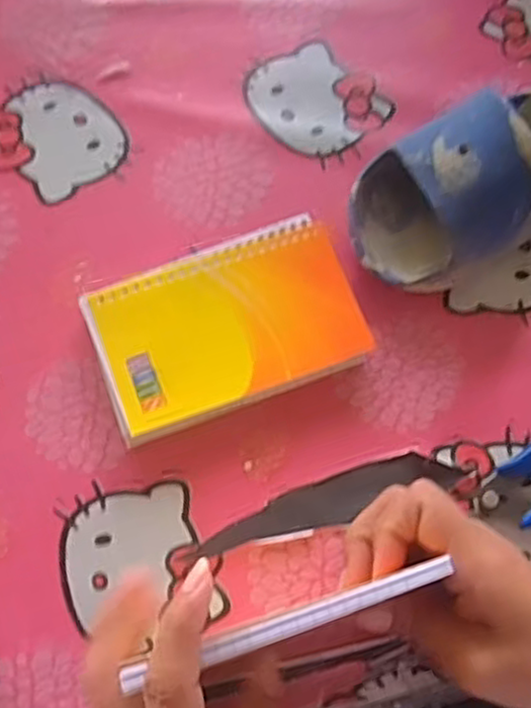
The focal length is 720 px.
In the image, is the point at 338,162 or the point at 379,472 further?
the point at 338,162

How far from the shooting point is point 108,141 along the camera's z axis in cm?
45.0

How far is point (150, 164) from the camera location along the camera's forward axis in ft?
1.454

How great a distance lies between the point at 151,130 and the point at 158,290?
0.119 metres

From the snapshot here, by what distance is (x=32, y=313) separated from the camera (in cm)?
40.9

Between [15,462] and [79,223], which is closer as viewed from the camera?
[15,462]

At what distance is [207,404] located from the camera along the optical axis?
36.9cm

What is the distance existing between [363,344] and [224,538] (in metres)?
0.122

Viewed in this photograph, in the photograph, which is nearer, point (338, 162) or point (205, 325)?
point (205, 325)

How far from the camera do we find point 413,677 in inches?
12.76

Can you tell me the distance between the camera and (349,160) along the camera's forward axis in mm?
437

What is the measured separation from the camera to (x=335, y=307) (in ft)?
1.255

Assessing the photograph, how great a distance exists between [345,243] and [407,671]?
0.226 m

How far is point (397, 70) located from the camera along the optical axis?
0.461 m

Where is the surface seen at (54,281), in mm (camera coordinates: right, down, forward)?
(-115, -38, 415)

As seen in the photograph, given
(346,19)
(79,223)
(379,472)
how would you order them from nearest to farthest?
(379,472), (79,223), (346,19)

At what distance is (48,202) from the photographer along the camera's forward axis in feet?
1.427

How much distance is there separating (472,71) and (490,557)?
0.316 meters

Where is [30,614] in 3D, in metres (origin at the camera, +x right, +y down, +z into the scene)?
(-0.111, 0.125, 0.345)

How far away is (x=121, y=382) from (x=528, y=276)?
0.229m

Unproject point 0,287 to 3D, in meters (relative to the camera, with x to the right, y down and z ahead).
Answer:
(-0.144, -0.034, 0.415)

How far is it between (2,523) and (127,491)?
0.063 metres

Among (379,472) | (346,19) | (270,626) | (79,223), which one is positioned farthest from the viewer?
(346,19)
